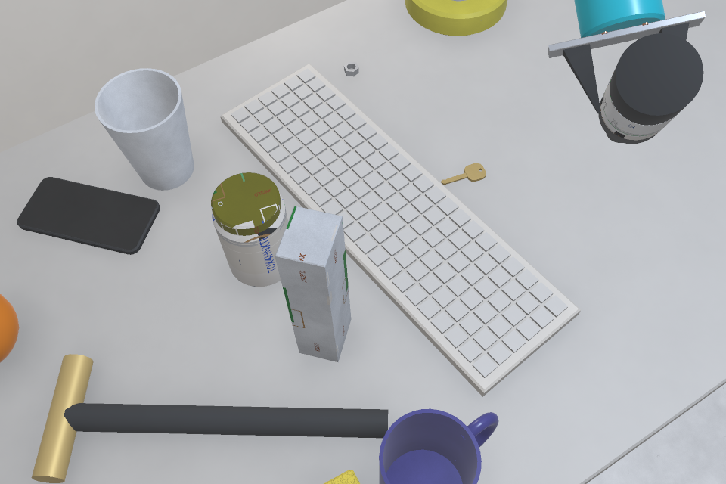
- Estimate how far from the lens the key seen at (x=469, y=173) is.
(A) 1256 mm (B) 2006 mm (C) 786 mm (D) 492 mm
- C
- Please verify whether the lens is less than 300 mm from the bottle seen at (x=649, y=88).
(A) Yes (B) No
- B
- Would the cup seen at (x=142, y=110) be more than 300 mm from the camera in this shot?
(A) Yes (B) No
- A
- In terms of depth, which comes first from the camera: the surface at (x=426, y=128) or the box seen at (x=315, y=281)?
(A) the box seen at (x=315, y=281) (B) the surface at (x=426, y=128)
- A
